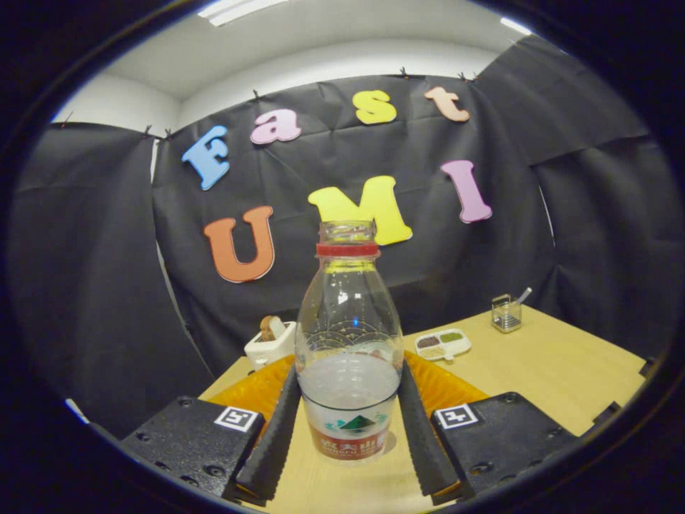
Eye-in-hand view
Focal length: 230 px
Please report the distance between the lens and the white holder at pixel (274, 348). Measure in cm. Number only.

54.2

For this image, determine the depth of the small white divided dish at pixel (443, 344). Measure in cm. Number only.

60.3

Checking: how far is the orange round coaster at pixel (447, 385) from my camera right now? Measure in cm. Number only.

8.9

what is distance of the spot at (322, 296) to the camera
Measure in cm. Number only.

10.7

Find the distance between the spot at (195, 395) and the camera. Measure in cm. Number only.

69.8

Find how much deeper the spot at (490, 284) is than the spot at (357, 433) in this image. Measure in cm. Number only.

74.7

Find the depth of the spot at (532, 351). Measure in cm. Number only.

40.8

